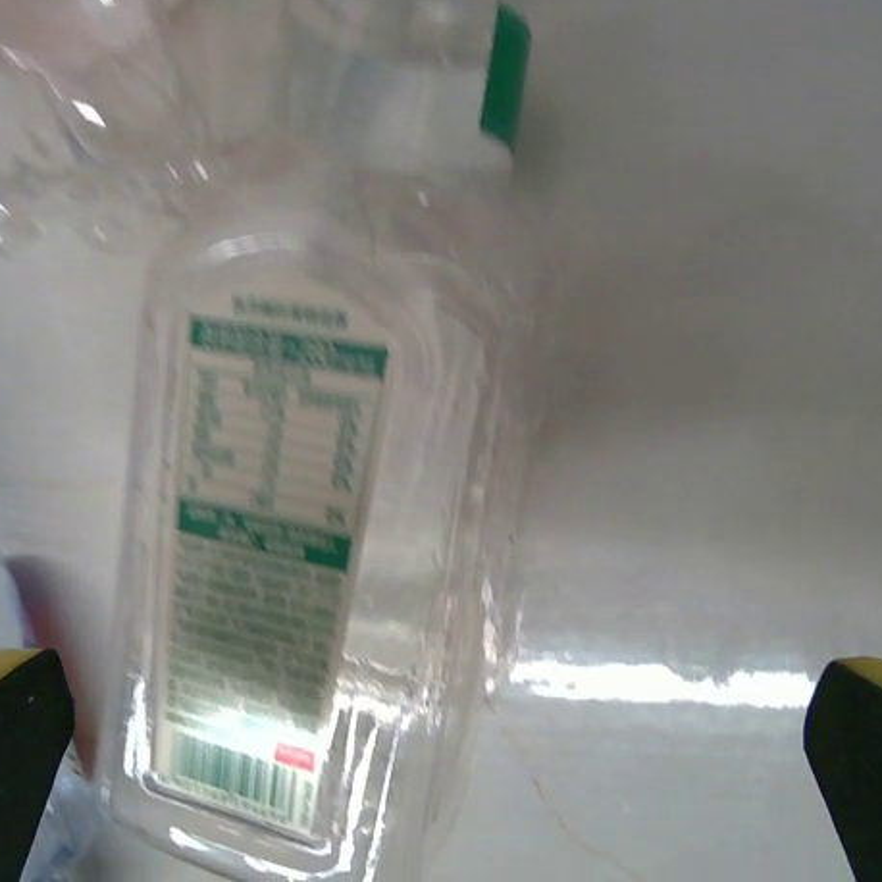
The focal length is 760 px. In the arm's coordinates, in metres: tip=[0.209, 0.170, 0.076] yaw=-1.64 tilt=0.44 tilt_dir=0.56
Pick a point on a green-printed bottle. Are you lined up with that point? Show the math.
Green-printed bottle: pixel (278, 594)
Spot straight below the gripper: (519, 553)
Error right in the picture ≈ -0.025 m
Error up in the picture ≈ 0.008 m (measured parallel to the ground, though from here the point appears below the landing spot)
Picture right, in the arm's axes = (cos(yaw), sin(yaw)) = (cos(-1.64), sin(-1.64)) = (-0.069, -0.998)
Picture up, in the arm's axes = (-sin(yaw), cos(yaw)) = (0.998, -0.069)
Move = error right · picture right + error up · picture up = -0.025 · (-0.069, -0.998) + 0.008 · (0.998, -0.069) = (0.010, 0.024) m
Target = tip + move = (0.209, 0.170) + (0.010, 0.024) = (0.219, 0.194) m
Length of the move = √(0.010² + 0.024²) = 0.026 m
Lined up (within 0.02 m)? 0.026 ≥ 0.02, so no
